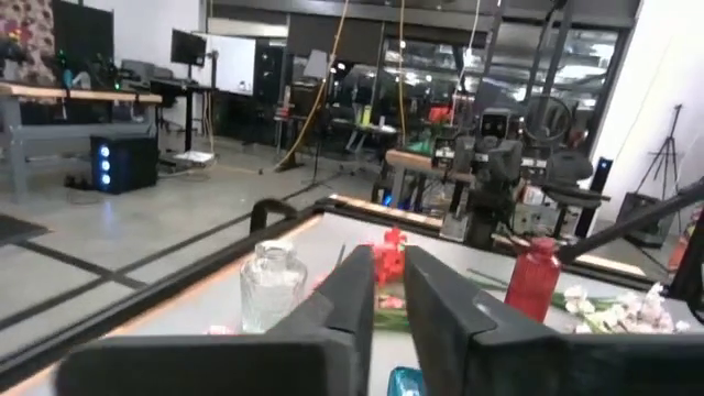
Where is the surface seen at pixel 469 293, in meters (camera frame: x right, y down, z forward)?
(0.023, 0.019, 0.073)

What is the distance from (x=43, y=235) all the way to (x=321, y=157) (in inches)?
139.40

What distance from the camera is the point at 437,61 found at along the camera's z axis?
479.9 cm

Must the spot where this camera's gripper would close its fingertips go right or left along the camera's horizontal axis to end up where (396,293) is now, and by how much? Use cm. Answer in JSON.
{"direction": "right", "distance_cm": 5.1}

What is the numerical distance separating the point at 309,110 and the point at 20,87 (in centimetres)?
268.3

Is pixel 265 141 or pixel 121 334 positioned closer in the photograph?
pixel 121 334

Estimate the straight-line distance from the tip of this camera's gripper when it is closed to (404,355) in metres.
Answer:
0.33

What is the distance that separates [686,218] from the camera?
3.56 meters

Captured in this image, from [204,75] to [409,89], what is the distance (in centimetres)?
266.0

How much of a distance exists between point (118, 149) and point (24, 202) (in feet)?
2.45

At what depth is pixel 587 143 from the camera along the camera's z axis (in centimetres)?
489.1

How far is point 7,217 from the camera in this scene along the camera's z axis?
240.8cm

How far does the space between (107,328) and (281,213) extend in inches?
15.74

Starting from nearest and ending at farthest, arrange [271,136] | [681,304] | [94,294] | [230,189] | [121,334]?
[121,334]
[681,304]
[94,294]
[230,189]
[271,136]

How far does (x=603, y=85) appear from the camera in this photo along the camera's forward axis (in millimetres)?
4716

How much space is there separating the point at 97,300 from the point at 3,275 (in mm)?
551

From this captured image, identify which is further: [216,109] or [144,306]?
[216,109]

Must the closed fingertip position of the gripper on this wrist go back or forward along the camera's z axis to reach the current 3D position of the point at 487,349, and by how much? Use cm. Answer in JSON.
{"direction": "back", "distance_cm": 5.6}

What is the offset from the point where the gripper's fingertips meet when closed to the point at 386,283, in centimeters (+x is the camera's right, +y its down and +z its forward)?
(3.7, 10.5, 43.3)

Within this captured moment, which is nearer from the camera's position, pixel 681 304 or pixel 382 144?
pixel 681 304

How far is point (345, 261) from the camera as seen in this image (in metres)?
0.10

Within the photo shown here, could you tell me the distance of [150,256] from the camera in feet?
7.22

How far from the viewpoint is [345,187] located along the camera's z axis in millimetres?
4382

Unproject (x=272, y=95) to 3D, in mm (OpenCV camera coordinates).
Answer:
(-1220, -1561, 5217)

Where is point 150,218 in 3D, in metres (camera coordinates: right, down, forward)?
(-1.596, 0.130, 2.754)

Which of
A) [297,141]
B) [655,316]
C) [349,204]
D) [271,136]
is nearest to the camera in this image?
[655,316]

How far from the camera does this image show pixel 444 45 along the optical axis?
187.02 inches
